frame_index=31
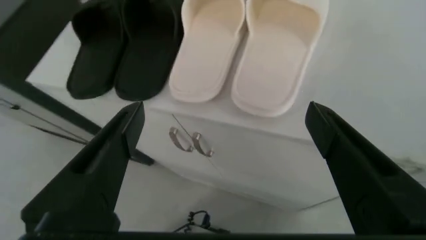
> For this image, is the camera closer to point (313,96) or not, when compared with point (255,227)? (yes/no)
yes
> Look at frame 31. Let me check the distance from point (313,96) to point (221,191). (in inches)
21.3
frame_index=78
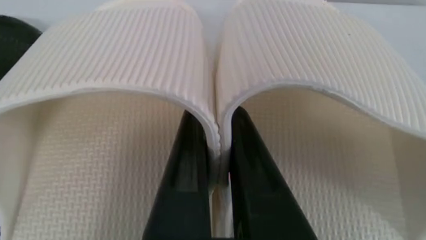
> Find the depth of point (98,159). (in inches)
5.7
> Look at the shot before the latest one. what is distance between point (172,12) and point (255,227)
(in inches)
25.2
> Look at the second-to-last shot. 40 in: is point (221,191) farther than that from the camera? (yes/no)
no
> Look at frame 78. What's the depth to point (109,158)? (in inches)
5.7
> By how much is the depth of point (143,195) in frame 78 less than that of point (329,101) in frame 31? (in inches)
5.4
